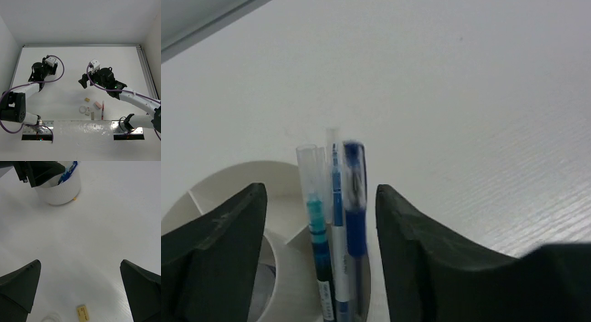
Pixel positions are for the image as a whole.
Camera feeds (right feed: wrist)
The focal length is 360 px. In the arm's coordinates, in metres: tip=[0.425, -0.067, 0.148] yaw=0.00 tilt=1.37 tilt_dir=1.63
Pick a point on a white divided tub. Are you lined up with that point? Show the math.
White divided tub: pixel (216, 189)
Where the gripper would land if lowered straight down: (344, 220)
Offset right in the image ≈ -0.090 m
Offset up in the image ≈ 0.032 m
Image right, in the arm's axes = (cos(yaw), sin(yaw)) = (cos(0.00), sin(0.00)) = (1.000, 0.000)
Image up, in the arm's axes = (-sin(yaw), cos(yaw)) = (0.000, 1.000)
Move = offset right * image right + offset up * image up = -0.090 * (1.000, 0.000) + 0.032 * (0.000, 1.000) = (-0.090, 0.032) m
Goal = tip + move = (0.425, -0.067) + (-0.090, 0.032) = (0.335, -0.035) m
Length of the move = sqrt((-0.090)^2 + 0.032^2) = 0.096 m
Lined up (within 0.02 m)? 0.096 >= 0.02, so no
